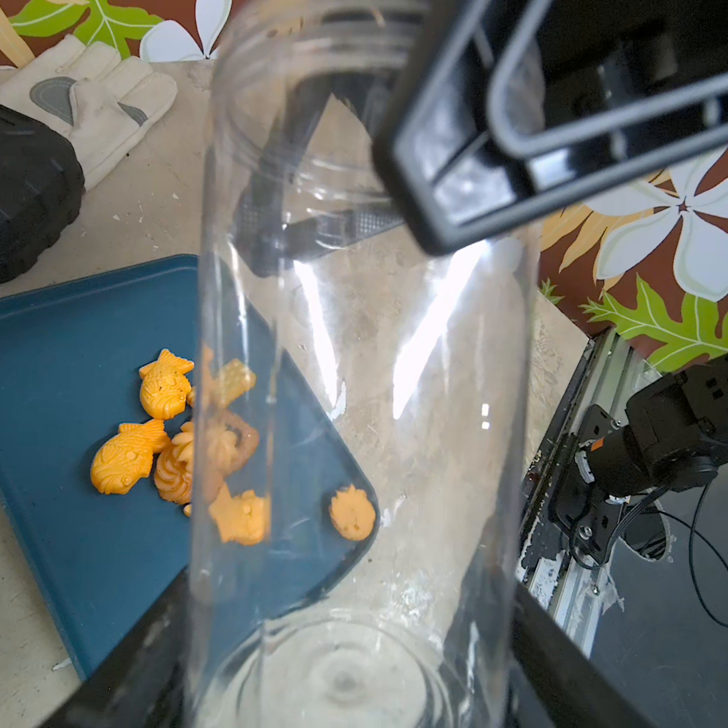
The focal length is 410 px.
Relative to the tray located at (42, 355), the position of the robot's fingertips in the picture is lower.
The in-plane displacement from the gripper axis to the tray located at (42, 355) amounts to 23.1 centimetres left and 4.9 centimetres down.
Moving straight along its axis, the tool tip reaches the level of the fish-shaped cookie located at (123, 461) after 15.8 centimetres.
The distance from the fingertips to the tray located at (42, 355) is 32.0 centimetres.
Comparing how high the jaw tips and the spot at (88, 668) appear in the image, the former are higher.
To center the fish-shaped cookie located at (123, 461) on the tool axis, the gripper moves 15.2 centimetres left and 9.6 centimetres down.
